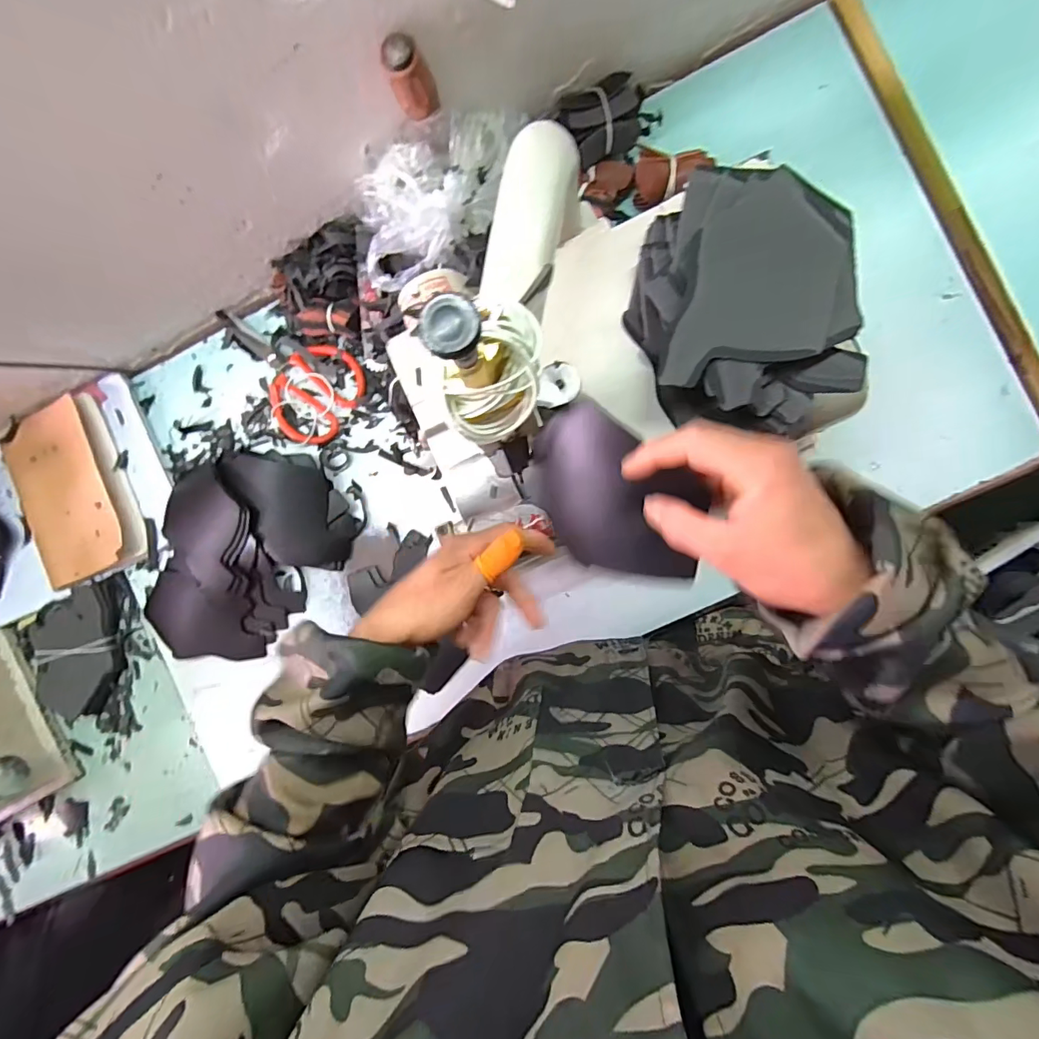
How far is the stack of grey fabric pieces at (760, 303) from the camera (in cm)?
34.8
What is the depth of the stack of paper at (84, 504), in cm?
56.3
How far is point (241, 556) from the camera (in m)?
0.525
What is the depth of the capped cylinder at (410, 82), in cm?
37.7
